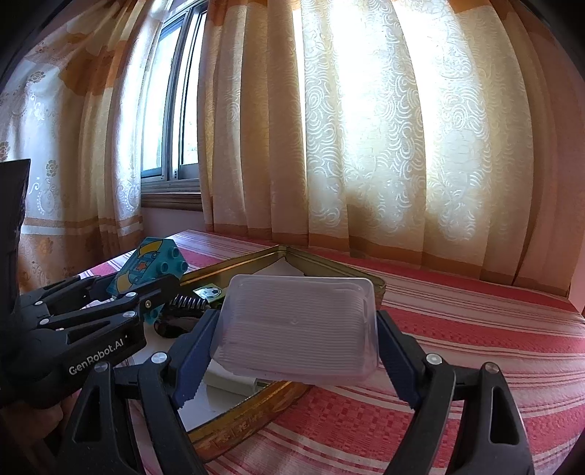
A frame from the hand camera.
Input: The spot at pixel x=392, y=167 and the spot at pixel x=304, y=195: which of them is farther from the lens? Answer in a sentence.
Output: Comparing how far the spot at pixel x=392, y=167 and the spot at pixel x=304, y=195 are from the camera, the farther is the spot at pixel x=304, y=195.
Input: Depth order question: does the spot at pixel x=239, y=251 come after the spot at pixel x=108, y=306 going away from the camera? Yes or no?
Output: Yes
Input: Which one is more distant from the lens: the spot at pixel x=327, y=203 or the spot at pixel x=390, y=293? Answer in a sentence.
Output: Of the pair the spot at pixel x=327, y=203 and the spot at pixel x=390, y=293, the one farther out is the spot at pixel x=327, y=203.
Input: Depth reading at the spot at pixel x=227, y=256? In mm, please. Answer in a sentence.
Output: The spot at pixel x=227, y=256 is at a depth of 458 millimetres.
